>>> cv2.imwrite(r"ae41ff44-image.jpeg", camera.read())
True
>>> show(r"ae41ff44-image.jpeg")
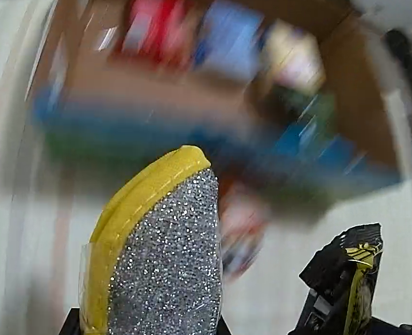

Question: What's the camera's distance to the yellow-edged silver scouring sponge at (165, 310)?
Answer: 3.9 inches.

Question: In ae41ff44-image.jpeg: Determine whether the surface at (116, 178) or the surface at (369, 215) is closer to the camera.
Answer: The surface at (116, 178).

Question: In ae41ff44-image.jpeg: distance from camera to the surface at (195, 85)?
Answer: 14.1 inches.

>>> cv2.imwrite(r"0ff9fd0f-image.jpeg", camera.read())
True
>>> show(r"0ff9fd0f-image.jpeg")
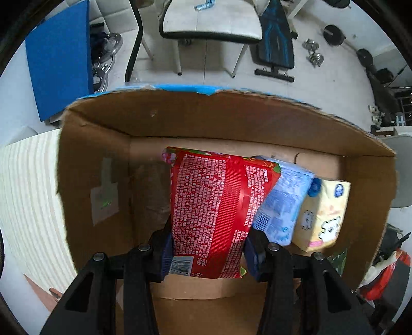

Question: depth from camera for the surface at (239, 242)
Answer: 3.6 inches.

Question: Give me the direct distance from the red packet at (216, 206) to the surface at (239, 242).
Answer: 1.2 inches.

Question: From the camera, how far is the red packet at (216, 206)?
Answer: 3.5 inches.

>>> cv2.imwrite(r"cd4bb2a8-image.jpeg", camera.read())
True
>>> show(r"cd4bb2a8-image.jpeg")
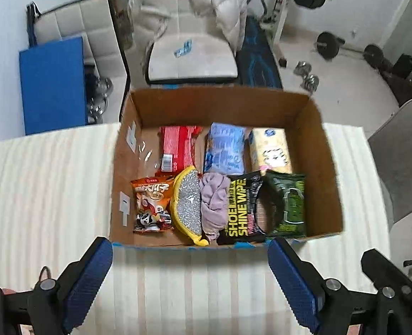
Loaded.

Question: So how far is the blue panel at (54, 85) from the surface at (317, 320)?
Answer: 42.3 inches.

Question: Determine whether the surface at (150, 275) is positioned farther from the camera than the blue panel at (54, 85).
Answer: Nope.

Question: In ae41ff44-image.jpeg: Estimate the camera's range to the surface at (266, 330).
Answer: 11.9 inches.

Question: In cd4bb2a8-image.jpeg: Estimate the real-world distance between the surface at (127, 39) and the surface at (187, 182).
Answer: 73.6 inches.

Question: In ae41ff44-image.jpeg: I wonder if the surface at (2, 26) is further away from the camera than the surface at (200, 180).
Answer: Yep.

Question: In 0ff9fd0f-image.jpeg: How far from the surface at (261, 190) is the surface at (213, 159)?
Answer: 1.3 inches.

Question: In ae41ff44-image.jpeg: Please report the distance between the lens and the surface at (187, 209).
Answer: 4.3 inches.

